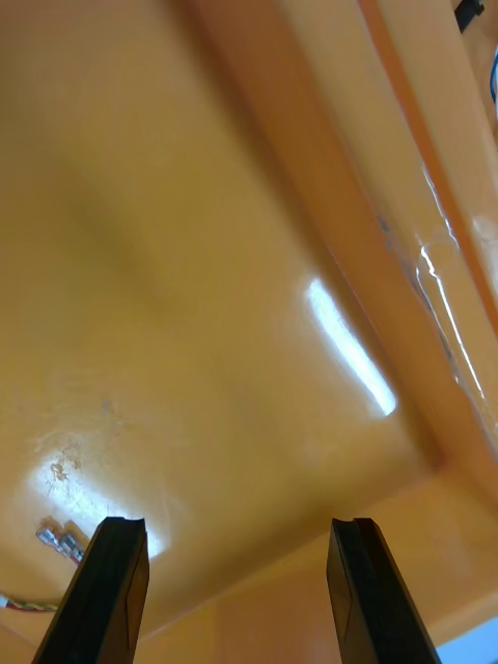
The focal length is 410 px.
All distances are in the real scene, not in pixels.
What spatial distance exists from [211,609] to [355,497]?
11.2 cm

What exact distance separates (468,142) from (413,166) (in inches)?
0.59

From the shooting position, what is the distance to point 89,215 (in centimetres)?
16.0

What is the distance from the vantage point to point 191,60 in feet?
0.48

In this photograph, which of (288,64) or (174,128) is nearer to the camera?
(288,64)

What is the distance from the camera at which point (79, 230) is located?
162 mm

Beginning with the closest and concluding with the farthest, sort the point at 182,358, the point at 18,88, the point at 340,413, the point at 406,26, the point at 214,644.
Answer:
the point at 406,26 → the point at 18,88 → the point at 182,358 → the point at 340,413 → the point at 214,644

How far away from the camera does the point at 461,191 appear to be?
0.359ft

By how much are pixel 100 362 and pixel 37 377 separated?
2.8 centimetres

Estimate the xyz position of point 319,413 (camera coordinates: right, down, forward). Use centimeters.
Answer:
(4.0, 4.1, 20.6)

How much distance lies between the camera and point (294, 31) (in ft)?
0.32

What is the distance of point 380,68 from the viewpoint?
0.317ft

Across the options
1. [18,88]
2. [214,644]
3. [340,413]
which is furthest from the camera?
[214,644]

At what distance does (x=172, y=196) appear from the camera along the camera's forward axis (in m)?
0.16

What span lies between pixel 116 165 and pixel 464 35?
140 mm

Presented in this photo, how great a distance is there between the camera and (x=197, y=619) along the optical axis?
0.24 metres

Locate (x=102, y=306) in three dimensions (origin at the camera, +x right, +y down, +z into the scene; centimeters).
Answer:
(-5.9, -1.1, 17.4)

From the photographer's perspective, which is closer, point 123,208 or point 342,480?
point 123,208

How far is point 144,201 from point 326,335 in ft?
0.32

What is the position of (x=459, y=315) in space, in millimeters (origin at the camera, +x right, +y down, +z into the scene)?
(67, -5, 125)

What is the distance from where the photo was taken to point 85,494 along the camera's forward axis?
0.681 feet
